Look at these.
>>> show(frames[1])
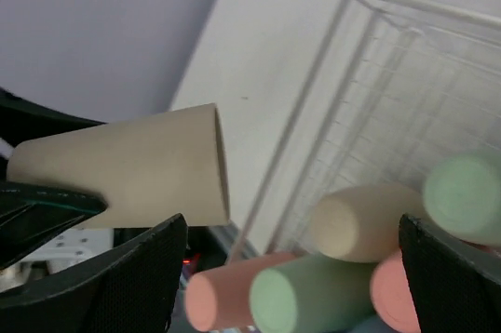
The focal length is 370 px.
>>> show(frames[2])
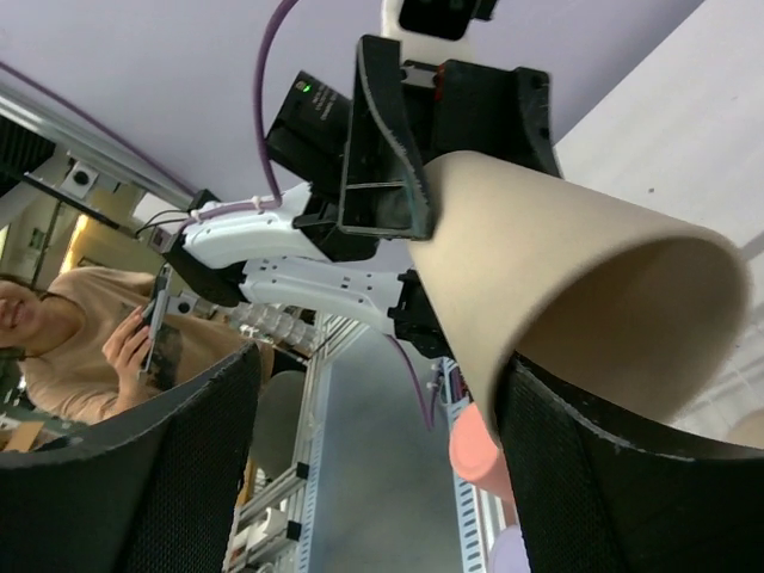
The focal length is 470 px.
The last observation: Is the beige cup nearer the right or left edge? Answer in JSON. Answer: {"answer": "right"}
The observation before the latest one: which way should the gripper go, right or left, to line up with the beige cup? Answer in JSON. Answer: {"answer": "left"}
